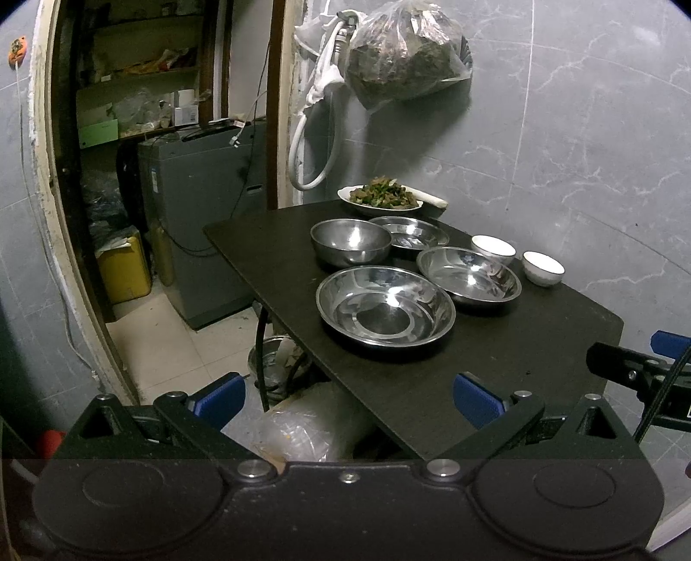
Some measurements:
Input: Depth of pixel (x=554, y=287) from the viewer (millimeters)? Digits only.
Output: 507
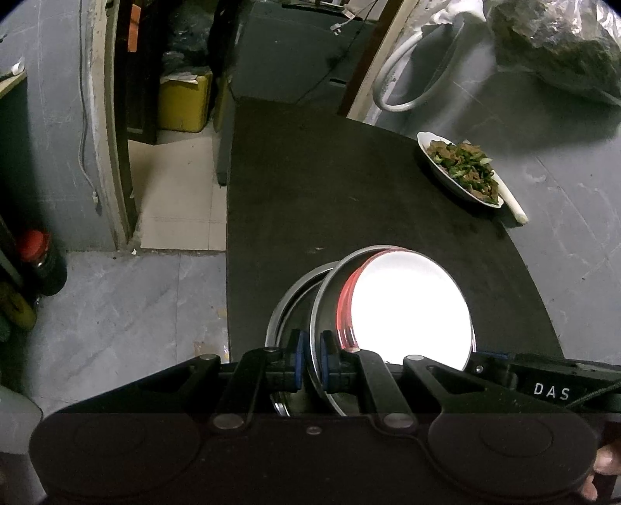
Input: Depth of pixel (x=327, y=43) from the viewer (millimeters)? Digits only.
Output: 765
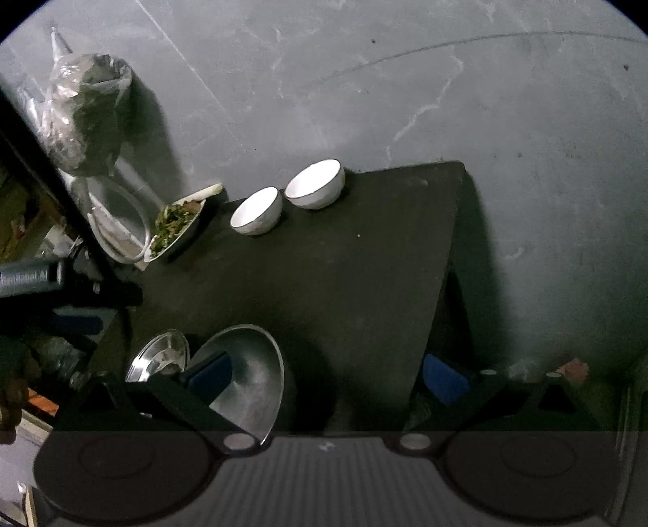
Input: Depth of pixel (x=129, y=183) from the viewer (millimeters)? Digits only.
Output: 718
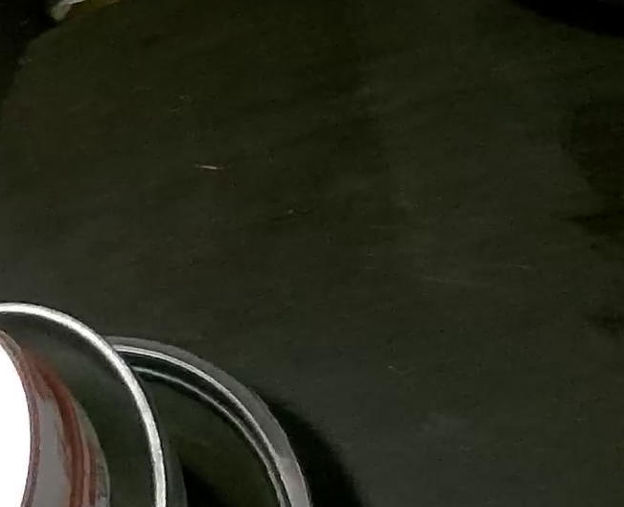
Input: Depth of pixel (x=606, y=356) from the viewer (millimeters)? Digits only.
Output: 223
